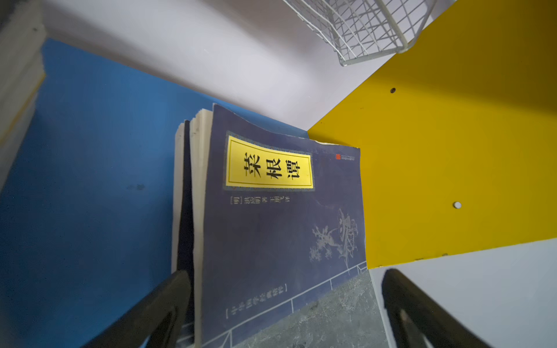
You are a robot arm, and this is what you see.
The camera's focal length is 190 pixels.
Input: Please tell me the depth of point (x=128, y=184) as seen from the camera. Measure in inches. A rough figure will do. Reply in plain English.
Output: Along the camera's viewing axis, point (x=128, y=184) is 5 in out.
Input: Quick sanity check: point (x=284, y=230) more than 4 in out from the camera? Answer yes or no.
Output: yes
Input: Please tell me whether the shelf at (x=90, y=180) or point (x=368, y=184) is farther from the camera. Reply in plain English.
Output: Seen from the camera, of the shelf at (x=90, y=180) and point (x=368, y=184) the further one is point (x=368, y=184).
Input: I'd like the distance from the camera to the navy book at (x=280, y=235). Measure in inches. A rough figure will do. Reply in plain English.
Output: The depth at the navy book at (x=280, y=235) is 6 in.
Input: Say the depth of point (x=207, y=226). Measure in inches. A rough figure will do. Reply in plain English.
Output: The estimated depth of point (x=207, y=226) from the camera is 4 in.
Input: Is point (x=223, y=274) located more distant from the camera compared to point (x=218, y=55)? Answer yes or no.
Output: no
Input: I want to know how far point (x=426, y=247) is from the camera. Measure in inches. A rough figure will do. Reply in plain English.
Output: Along the camera's viewing axis, point (x=426, y=247) is 7 in out.
